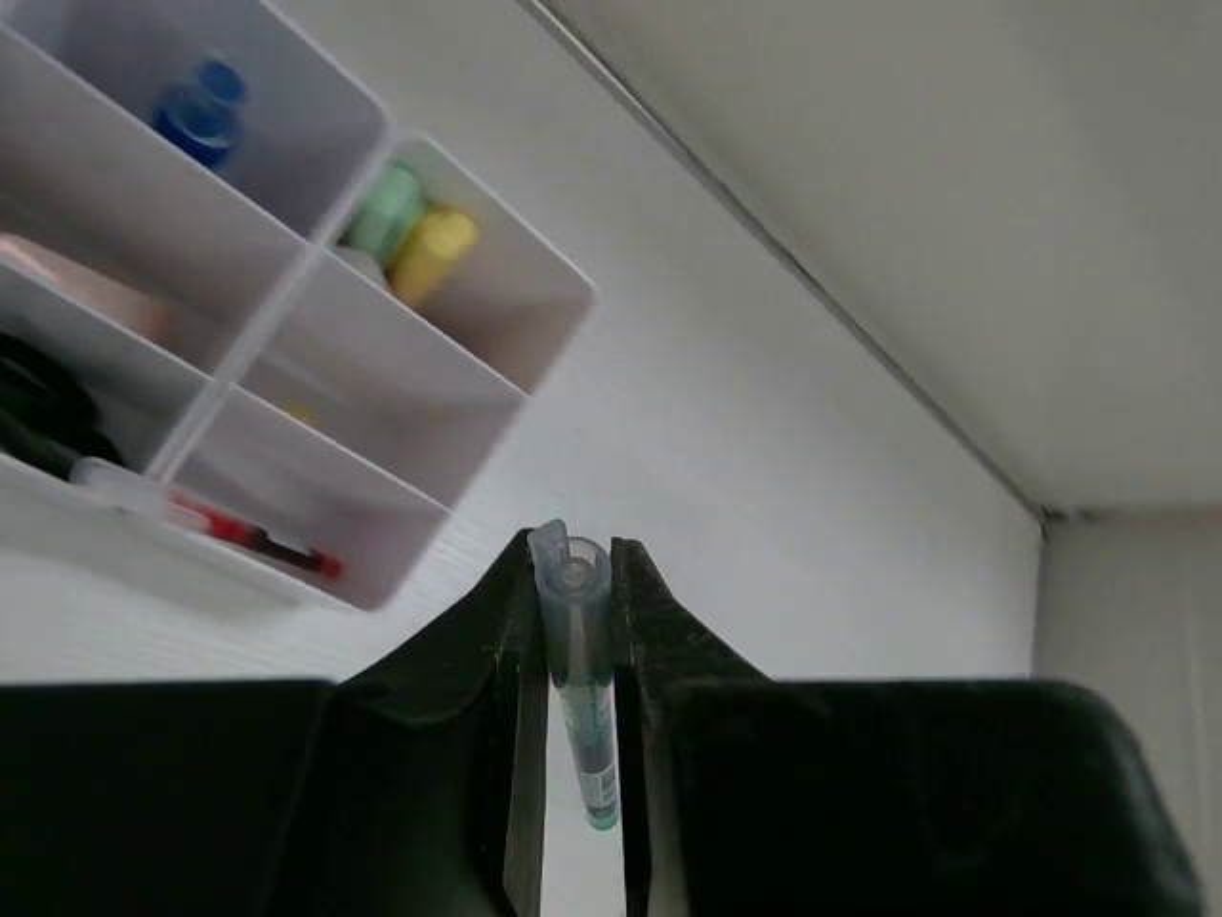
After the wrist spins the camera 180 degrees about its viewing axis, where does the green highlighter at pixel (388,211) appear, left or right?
right

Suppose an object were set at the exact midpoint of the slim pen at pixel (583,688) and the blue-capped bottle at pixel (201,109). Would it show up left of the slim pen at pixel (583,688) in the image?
yes

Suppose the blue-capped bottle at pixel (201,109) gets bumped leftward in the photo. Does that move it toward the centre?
no

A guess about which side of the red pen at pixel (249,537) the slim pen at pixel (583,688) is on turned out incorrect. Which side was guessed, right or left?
left

